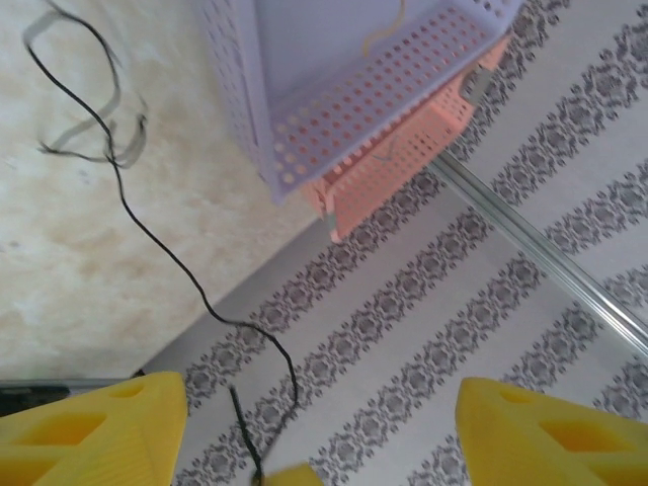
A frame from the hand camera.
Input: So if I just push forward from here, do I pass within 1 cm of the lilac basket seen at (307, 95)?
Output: nope
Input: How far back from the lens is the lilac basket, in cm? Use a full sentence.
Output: The distance from the camera to the lilac basket comes out to 40 cm.
